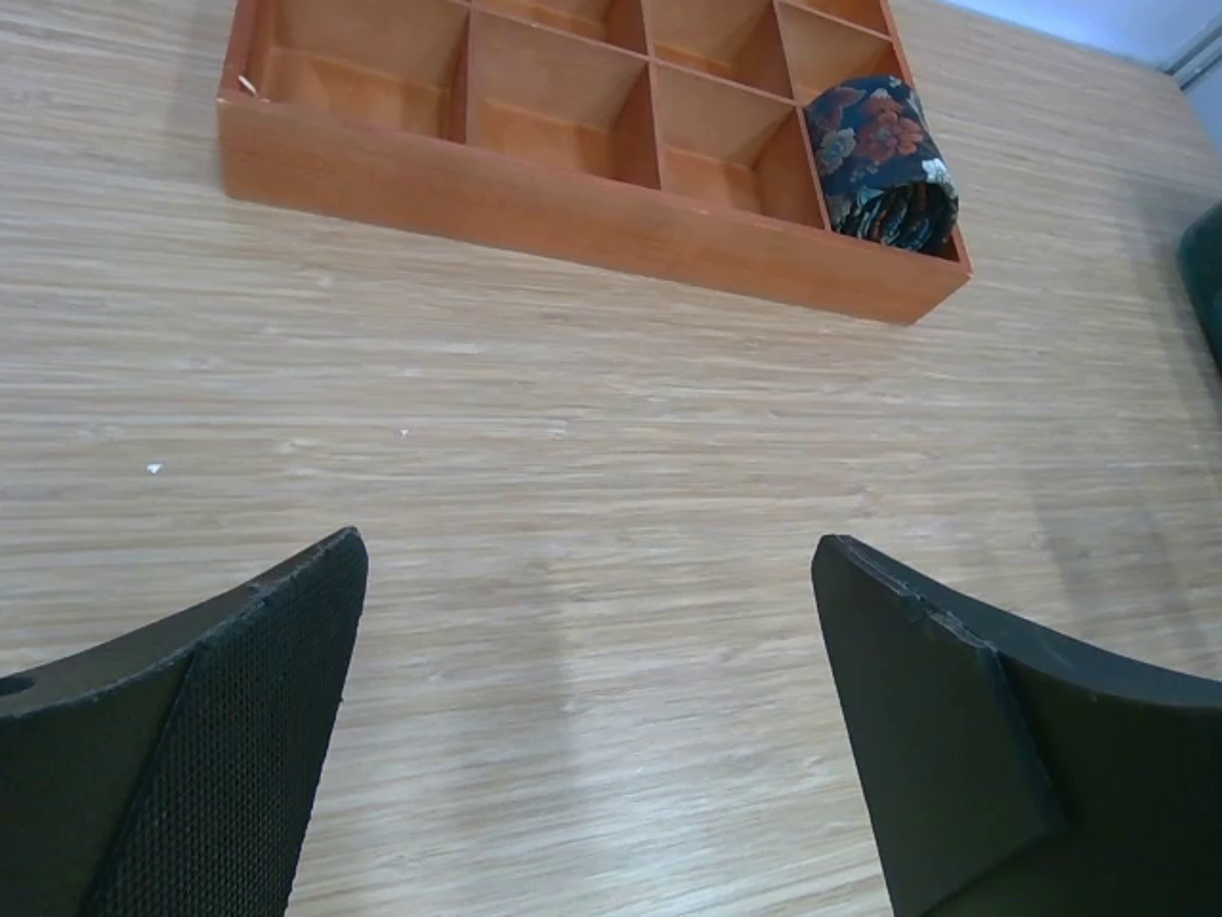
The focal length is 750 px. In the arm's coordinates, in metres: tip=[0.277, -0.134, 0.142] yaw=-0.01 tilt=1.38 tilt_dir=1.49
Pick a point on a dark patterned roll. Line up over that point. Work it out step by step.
Dark patterned roll: at (888, 190)
Where the gripper would land: (467, 681)
Offset right in the image: about 0.159 m
Offset up in the image: about 0.217 m
Image right, in the arm's axes = (cos(yaw), sin(yaw)) = (cos(-0.01), sin(-0.01)) = (1.000, -0.010)
Image up, in the arm's axes = (-sin(yaw), cos(yaw)) = (0.010, 1.000)
Move = offset right * image right + offset up * image up = 0.159 * (1.000, -0.010) + 0.217 * (0.010, 1.000) = (0.161, 0.215) m
Goal = tip + move = (0.277, -0.134) + (0.161, 0.215) = (0.438, 0.081) m
Distance to move = sqrt(0.161^2 + 0.215^2) = 0.269 m
Already lined up (within 0.02 m)? 0.269 >= 0.02, so no
